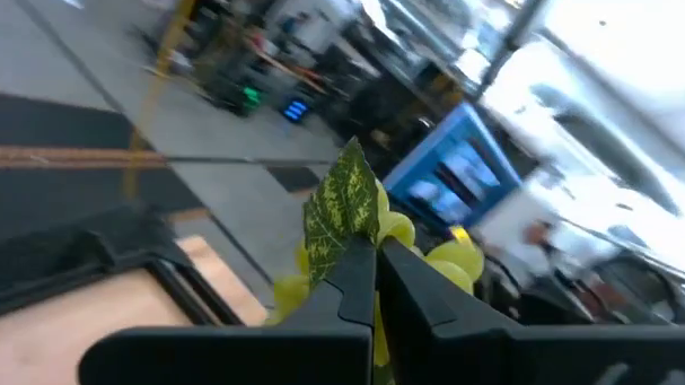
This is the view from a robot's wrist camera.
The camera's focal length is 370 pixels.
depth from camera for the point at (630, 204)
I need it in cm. Somewhere near 397.2 cm.
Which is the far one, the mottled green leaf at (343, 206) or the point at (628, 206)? The farther one is the point at (628, 206).
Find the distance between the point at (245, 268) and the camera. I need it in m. Looks like 2.341 m.
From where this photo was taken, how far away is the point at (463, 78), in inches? Around 188.5 in.
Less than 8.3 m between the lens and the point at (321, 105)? yes
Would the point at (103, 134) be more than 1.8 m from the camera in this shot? yes
